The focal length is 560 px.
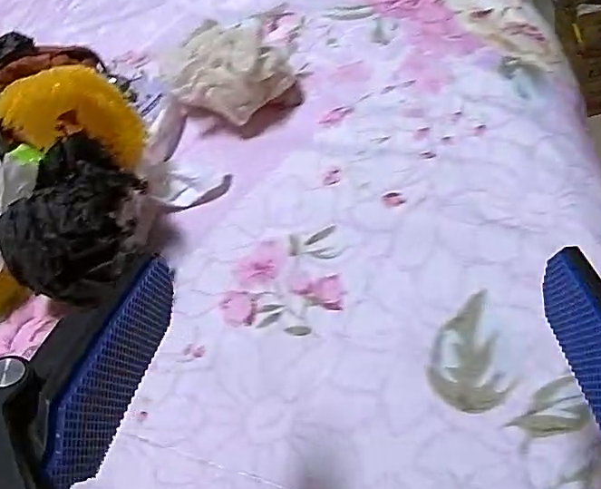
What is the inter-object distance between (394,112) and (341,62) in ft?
0.183

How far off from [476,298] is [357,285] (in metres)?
0.045

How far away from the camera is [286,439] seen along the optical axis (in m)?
0.184

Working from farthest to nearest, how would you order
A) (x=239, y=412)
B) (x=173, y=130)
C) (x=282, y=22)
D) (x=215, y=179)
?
1. (x=282, y=22)
2. (x=173, y=130)
3. (x=215, y=179)
4. (x=239, y=412)

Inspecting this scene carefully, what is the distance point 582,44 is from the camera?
3.050 ft

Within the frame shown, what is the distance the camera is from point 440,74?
261 millimetres

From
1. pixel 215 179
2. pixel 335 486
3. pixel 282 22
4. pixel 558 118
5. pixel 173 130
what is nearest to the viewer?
pixel 335 486

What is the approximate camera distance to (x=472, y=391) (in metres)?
0.176

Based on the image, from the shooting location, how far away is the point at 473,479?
0.524ft

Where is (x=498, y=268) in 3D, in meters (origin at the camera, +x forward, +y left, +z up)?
(0.196, -0.071, -0.011)

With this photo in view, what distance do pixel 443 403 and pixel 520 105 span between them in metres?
0.141

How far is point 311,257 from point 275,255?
16 mm

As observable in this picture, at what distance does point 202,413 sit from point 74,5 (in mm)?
406

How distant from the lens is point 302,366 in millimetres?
199

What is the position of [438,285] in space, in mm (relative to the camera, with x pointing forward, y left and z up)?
(200, -50, -16)

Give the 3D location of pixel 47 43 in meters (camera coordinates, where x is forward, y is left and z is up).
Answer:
(0.419, 0.220, 0.158)

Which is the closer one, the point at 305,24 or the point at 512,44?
the point at 512,44

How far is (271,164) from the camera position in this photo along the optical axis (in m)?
0.261

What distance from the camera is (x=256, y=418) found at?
191 mm

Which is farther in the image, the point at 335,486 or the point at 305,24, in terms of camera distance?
the point at 305,24

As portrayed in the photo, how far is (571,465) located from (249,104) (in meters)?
0.215

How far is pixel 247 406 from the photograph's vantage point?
194 millimetres

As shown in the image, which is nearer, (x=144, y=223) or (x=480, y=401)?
(x=480, y=401)
